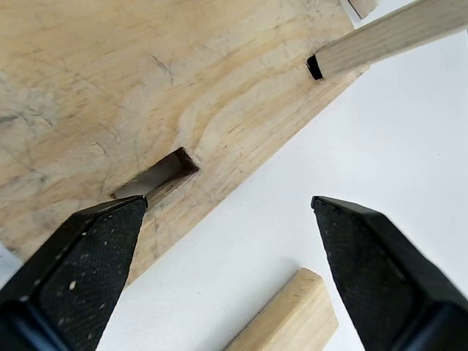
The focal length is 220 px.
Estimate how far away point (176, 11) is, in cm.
11.4
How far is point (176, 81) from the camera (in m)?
0.110
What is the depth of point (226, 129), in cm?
12.2
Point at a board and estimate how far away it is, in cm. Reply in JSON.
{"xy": [112, 84], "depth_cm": 10.0}
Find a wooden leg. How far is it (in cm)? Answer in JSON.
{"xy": [425, 21], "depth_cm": 10.8}
